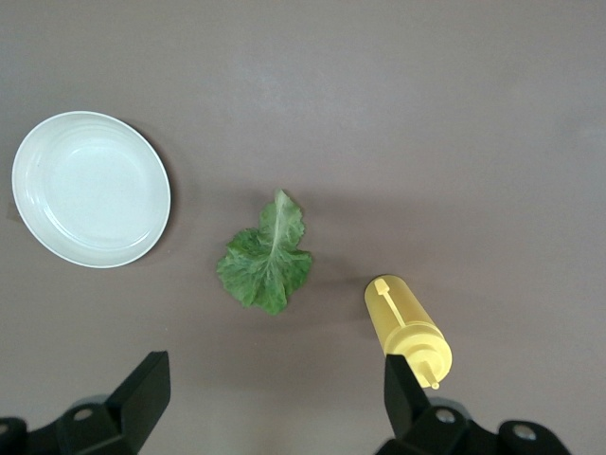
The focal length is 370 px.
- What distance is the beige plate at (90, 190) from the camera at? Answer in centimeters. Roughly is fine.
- Somewhere near 48 centimeters.
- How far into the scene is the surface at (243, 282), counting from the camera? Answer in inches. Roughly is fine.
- I'd say 20 inches.
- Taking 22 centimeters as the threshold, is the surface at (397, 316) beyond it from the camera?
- Yes.
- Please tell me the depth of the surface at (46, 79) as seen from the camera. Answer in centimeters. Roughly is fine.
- The camera is 45 centimeters from the surface at (46, 79).
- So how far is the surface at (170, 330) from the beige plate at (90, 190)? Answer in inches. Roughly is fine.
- Approximately 9 inches.
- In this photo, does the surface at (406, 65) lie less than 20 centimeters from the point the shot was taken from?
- No.
